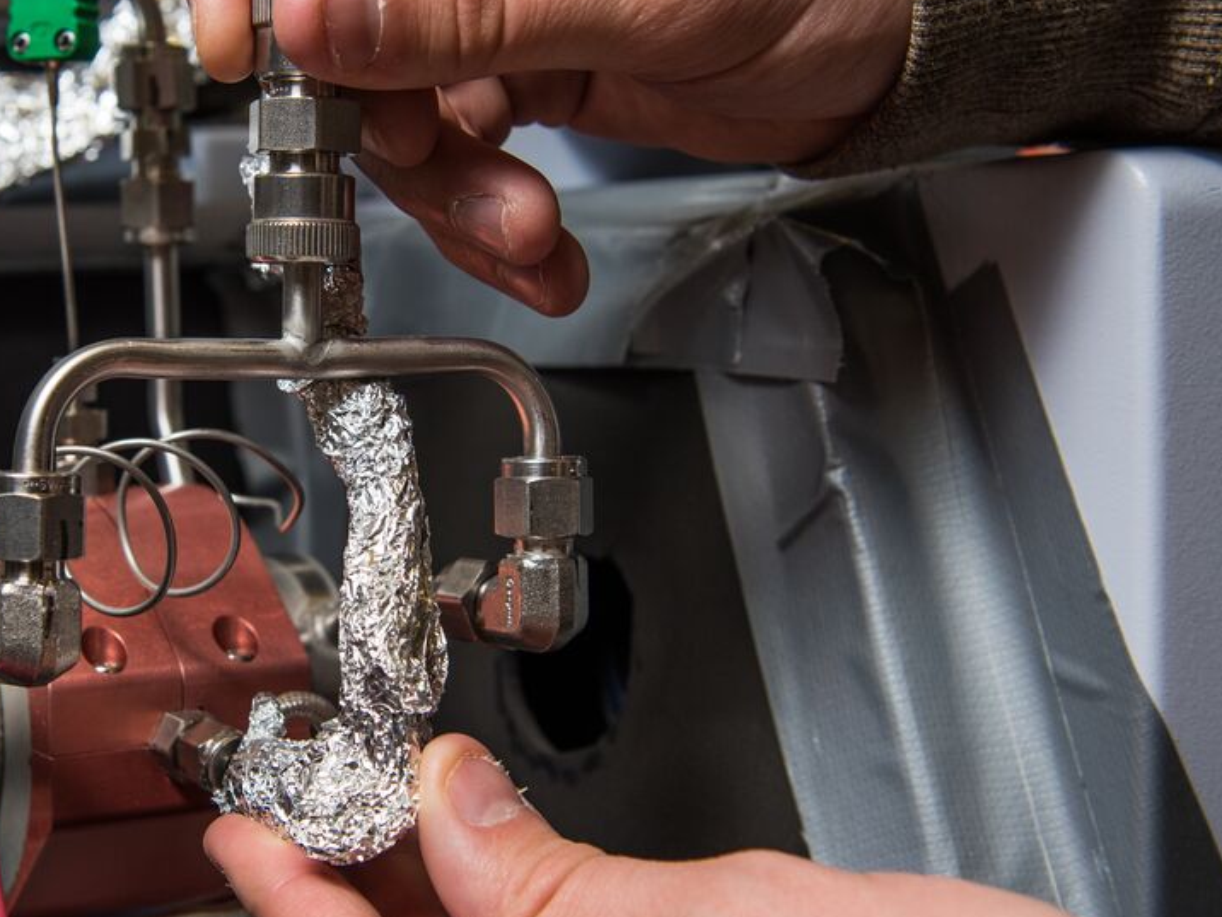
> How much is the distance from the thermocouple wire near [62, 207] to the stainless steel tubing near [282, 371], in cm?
14.8 cm
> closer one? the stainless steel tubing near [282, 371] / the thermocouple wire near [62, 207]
the stainless steel tubing
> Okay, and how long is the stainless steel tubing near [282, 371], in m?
0.108 m
